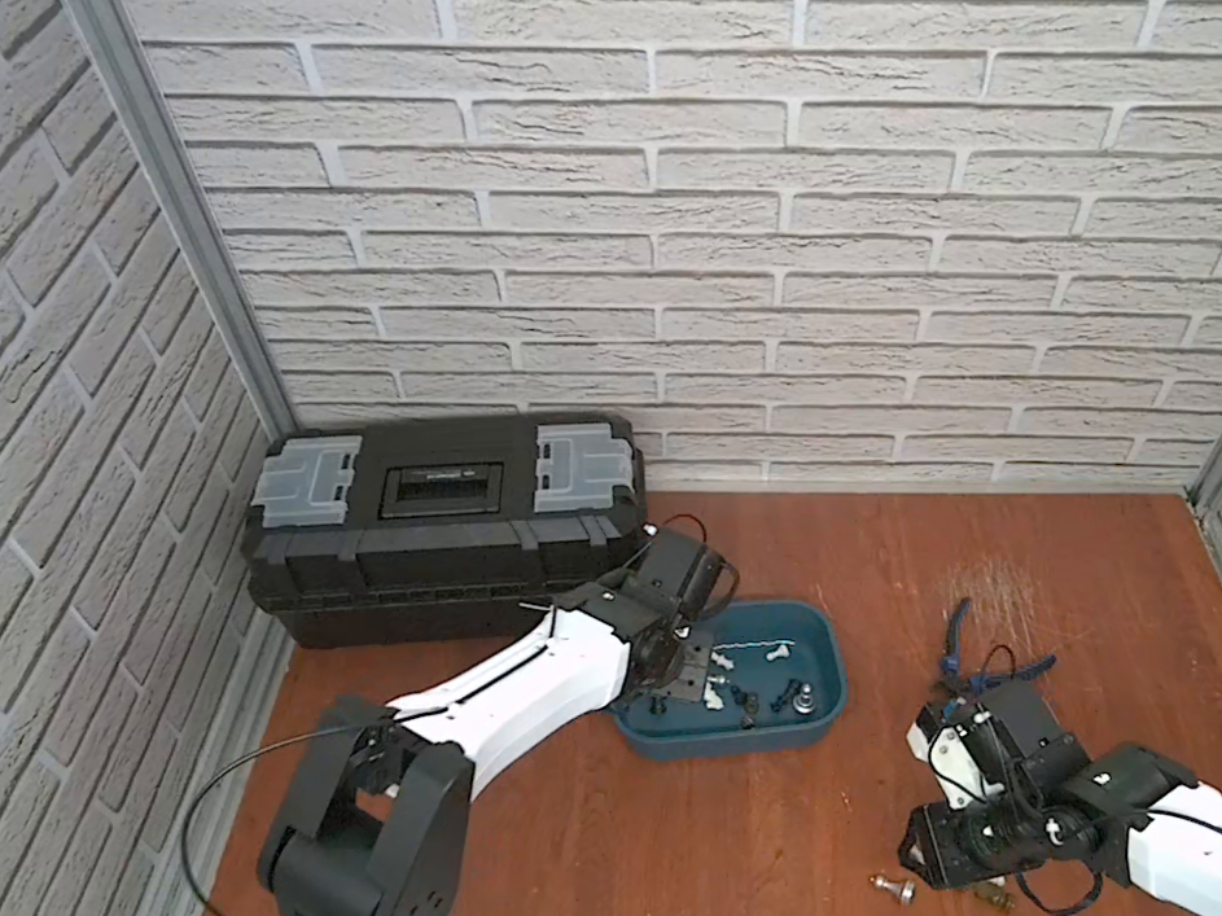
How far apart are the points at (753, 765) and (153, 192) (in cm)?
82.2
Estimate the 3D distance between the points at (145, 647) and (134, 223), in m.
0.403
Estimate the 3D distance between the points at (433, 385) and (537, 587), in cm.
33.8
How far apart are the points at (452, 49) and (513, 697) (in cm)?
63.1
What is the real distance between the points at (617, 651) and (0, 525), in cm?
49.2
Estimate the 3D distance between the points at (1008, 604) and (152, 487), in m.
0.927
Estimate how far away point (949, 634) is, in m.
1.084
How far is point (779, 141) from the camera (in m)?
0.918
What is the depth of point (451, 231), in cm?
99.5
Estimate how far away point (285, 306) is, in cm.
106.2
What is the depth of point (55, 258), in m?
0.776
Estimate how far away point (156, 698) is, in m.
0.930
